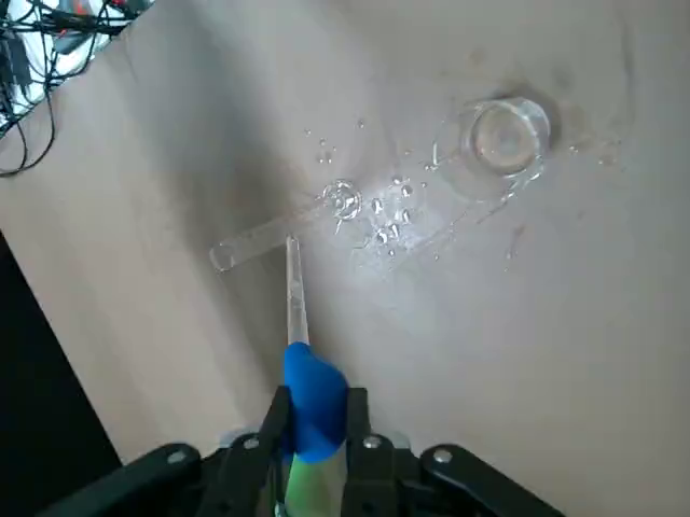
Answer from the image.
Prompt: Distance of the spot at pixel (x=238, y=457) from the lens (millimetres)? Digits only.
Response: 102

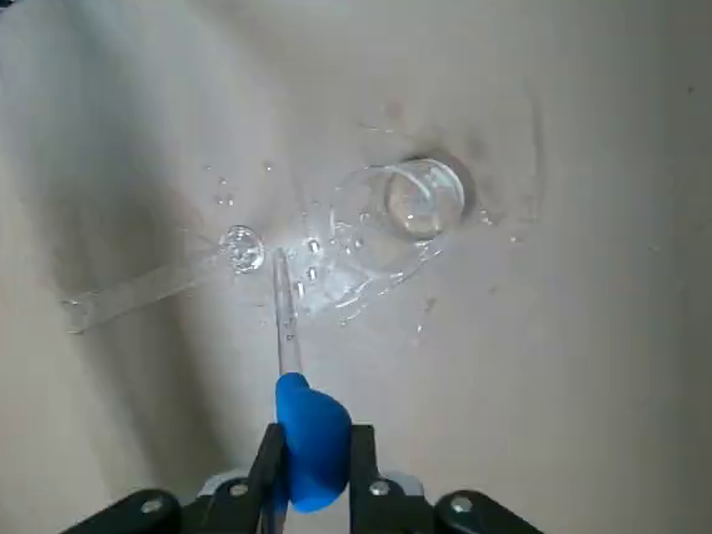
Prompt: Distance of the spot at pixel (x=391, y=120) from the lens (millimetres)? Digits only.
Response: 487

